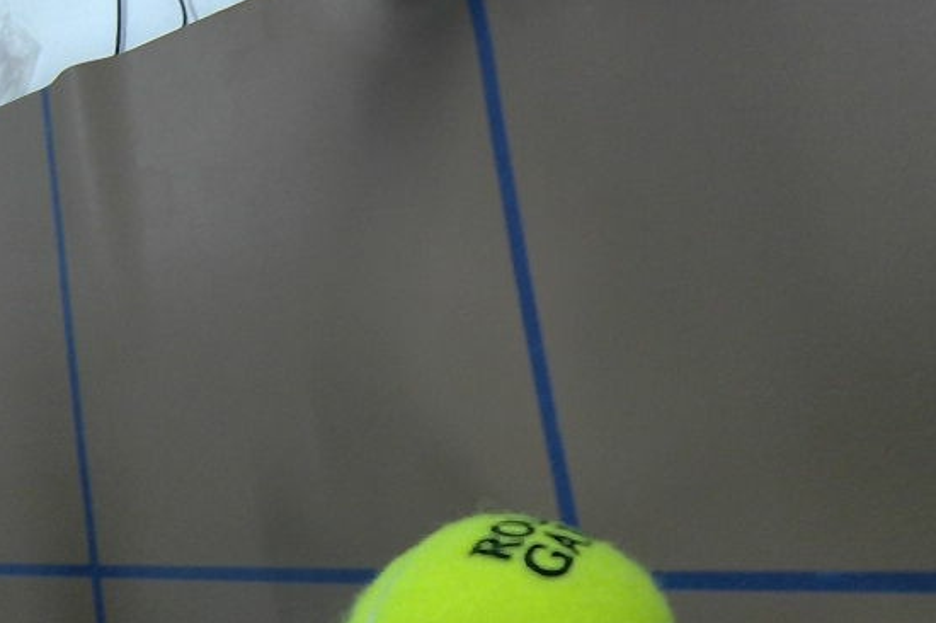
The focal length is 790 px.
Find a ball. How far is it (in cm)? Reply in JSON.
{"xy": [504, 605], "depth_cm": 12.8}
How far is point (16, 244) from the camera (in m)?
0.670
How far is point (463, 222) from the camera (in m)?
0.468
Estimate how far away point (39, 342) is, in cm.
65.3
